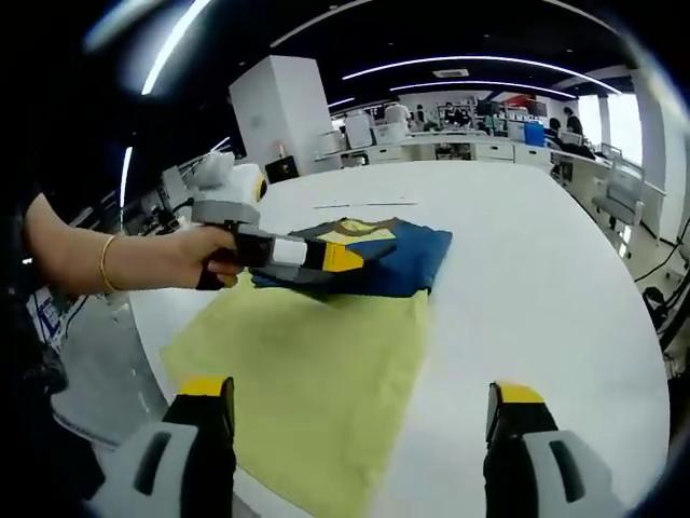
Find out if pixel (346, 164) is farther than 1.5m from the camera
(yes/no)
Yes.
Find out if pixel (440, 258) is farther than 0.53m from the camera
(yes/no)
No.
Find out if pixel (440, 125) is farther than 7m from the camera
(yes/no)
No.
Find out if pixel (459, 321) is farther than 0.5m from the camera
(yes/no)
No.
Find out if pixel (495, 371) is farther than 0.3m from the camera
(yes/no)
No.
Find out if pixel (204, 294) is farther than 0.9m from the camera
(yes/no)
No.
